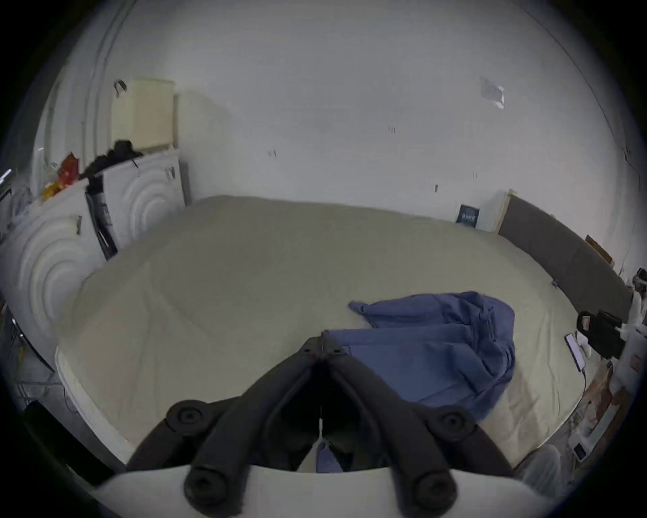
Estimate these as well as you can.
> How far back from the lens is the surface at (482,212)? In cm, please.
Seen from the camera, the surface at (482,212) lies at a depth of 99 cm.
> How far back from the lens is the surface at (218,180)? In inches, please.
The camera sees the surface at (218,180) at a depth of 40 in.
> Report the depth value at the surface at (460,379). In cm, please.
Seen from the camera, the surface at (460,379) lies at a depth of 23 cm.
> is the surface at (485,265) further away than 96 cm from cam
No
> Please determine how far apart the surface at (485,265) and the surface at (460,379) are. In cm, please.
The 3D distance between the surface at (485,265) and the surface at (460,379) comes to 56 cm.
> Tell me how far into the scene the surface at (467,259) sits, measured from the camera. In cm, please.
In camera coordinates, the surface at (467,259) has a depth of 61 cm.
